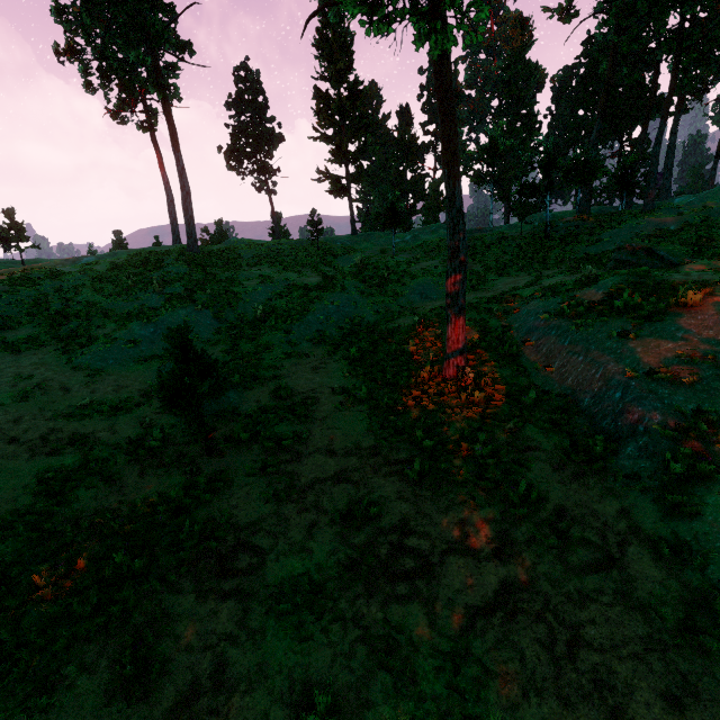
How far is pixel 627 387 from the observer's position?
8484mm

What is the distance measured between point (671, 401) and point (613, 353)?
76.5 inches

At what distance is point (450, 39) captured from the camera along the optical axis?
7.55 meters

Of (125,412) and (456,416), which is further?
(125,412)

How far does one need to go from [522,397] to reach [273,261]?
84.5ft

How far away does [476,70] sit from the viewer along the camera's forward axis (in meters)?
64.1

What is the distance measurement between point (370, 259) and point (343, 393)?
662 inches

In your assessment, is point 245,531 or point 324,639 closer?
point 324,639

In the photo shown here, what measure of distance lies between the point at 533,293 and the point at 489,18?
258 feet

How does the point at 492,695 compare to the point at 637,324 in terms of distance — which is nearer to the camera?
the point at 492,695

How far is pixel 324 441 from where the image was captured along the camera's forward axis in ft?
32.8

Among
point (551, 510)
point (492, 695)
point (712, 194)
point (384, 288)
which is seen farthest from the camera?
point (712, 194)

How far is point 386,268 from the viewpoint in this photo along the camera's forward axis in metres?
24.7

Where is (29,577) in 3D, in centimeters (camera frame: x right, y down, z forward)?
(-601, 396, 655)

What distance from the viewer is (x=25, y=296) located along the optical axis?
21.9 m

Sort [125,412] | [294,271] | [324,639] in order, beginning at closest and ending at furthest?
[324,639]
[125,412]
[294,271]

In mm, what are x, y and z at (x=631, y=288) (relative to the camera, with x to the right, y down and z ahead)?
(8779, -2308, 11633)

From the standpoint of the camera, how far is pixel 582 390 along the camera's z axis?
967 centimetres

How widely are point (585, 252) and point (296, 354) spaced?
2038 centimetres

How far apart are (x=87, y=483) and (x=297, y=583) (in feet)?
20.2

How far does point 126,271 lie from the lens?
25.9 metres

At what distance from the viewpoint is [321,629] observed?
5.45 metres

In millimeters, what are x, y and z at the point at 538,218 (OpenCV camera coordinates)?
(19503, -15442, 39375)
